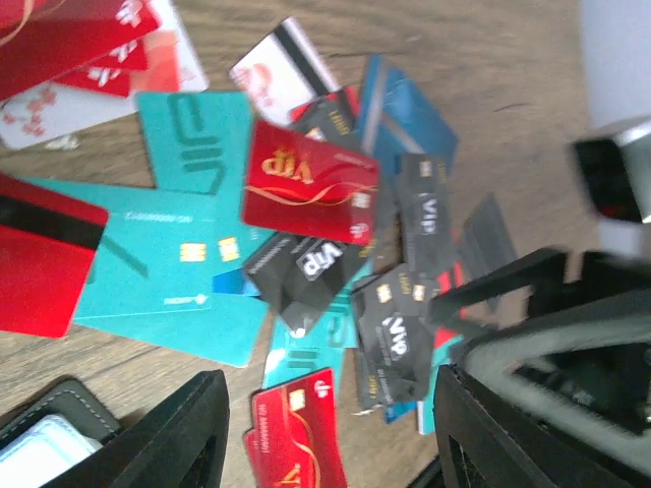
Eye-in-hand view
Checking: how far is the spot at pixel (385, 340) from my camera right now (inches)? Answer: 10.4 inches
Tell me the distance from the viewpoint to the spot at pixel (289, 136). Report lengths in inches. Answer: 8.4 inches
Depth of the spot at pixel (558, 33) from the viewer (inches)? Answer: 17.5 inches
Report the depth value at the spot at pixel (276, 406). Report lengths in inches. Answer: 8.4 inches
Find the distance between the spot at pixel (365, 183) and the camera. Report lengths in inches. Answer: 9.7 inches
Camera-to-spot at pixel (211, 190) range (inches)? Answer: 7.5 inches
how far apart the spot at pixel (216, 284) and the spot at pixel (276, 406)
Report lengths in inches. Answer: 3.0 inches
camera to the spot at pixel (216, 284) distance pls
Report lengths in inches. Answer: 7.6 inches
